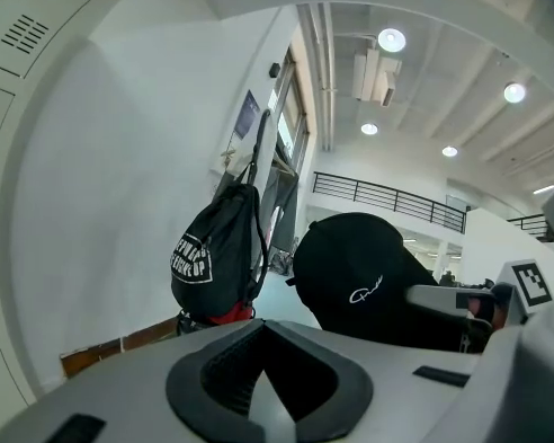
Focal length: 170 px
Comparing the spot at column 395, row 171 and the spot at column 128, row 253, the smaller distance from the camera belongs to the spot at column 128, row 253.
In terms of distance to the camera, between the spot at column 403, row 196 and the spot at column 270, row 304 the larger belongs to the spot at column 403, row 196.
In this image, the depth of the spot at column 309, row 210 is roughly 6.86 m.
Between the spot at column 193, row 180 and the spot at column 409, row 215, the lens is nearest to the spot at column 193, row 180.
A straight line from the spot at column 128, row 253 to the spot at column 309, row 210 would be 6.53 m long.
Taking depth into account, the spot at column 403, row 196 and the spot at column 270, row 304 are 6.13 m apart.
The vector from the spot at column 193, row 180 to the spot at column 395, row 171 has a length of 6.97 m.
